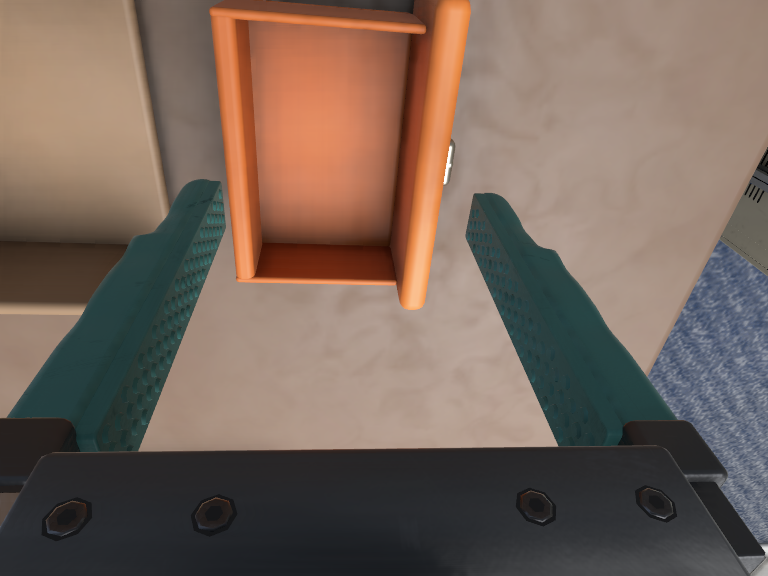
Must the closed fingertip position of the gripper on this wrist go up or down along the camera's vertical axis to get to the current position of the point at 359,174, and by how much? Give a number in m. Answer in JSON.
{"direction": "up", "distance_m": 0.025}

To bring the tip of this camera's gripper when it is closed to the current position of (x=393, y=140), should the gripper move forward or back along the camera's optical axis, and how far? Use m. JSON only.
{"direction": "forward", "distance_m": 0.051}

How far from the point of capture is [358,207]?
23.3 cm

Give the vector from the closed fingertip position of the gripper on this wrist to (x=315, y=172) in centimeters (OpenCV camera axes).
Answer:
(-1.9, -2.5, 5.6)

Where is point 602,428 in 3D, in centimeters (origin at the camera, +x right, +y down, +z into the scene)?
(3.7, 2.4, 8.5)

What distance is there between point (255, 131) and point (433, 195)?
81mm

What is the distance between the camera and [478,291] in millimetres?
295

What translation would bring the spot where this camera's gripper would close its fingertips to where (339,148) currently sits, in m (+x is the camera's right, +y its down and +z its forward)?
(-0.008, -0.035, 0.051)

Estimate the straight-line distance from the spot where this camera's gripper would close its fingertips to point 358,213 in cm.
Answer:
6.9

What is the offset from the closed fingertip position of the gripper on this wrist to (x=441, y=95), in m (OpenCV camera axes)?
(0.031, -0.040, 0.004)

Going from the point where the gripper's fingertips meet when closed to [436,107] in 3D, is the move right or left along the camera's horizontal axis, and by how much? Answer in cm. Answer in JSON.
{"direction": "right", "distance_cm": 3.0}

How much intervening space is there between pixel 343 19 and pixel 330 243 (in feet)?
0.346

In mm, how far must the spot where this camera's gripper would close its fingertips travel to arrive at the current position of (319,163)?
63

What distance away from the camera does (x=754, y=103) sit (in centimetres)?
24.5

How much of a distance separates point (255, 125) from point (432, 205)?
0.270 feet

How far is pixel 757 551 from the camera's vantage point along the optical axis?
0.068 meters

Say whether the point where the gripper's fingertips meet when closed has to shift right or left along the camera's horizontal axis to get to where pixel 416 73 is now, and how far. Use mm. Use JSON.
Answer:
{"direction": "right", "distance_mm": 24}

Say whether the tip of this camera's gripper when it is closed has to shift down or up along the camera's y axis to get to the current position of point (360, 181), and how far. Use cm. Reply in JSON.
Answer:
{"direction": "up", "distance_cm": 2.2}

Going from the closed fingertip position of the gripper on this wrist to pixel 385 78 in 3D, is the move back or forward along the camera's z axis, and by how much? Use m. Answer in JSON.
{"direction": "forward", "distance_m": 0.036}

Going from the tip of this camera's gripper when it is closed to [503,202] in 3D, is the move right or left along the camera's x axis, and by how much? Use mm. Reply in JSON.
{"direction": "right", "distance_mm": 50}
